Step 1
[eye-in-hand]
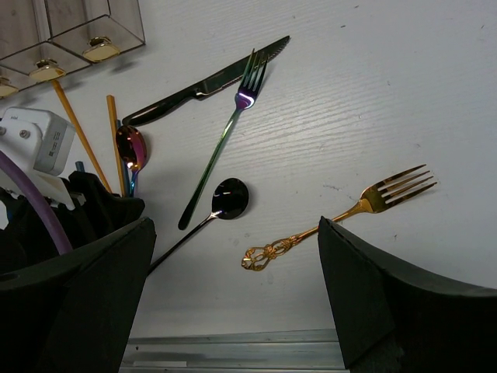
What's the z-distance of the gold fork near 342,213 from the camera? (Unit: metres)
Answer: roughly 0.305 metres
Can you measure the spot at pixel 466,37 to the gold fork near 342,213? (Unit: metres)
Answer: roughly 0.196 metres
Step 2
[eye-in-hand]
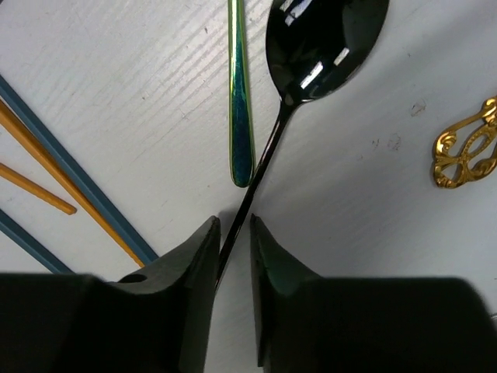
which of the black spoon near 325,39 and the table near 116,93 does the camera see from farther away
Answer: the table
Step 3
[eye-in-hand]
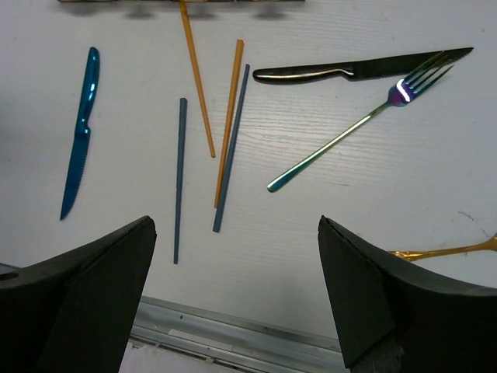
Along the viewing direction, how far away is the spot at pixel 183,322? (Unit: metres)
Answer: roughly 0.340 metres
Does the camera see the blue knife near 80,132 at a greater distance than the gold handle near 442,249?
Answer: yes
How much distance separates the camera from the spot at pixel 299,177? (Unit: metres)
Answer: roughly 0.322 metres
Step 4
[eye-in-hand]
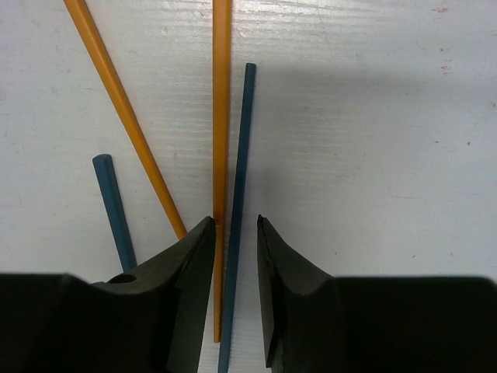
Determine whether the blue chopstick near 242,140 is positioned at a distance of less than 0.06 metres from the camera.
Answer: no
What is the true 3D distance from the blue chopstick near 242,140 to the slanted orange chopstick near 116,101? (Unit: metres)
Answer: roughly 0.058 metres
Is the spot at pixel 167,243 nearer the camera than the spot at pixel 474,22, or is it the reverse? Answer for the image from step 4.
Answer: the spot at pixel 474,22
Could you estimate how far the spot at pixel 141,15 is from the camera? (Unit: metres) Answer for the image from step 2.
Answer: roughly 0.127 metres
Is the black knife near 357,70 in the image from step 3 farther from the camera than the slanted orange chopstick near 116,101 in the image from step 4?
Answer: yes
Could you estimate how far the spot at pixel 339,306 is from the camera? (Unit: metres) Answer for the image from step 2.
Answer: roughly 0.032 metres
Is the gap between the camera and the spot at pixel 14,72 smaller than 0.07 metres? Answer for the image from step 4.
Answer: no
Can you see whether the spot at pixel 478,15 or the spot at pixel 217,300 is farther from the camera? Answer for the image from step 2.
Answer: the spot at pixel 217,300
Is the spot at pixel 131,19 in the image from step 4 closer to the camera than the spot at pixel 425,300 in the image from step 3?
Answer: no
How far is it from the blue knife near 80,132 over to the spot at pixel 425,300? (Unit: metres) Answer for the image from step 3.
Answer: roughly 0.406 metres
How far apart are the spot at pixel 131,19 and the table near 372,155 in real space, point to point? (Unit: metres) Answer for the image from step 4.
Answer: roughly 0.119 metres
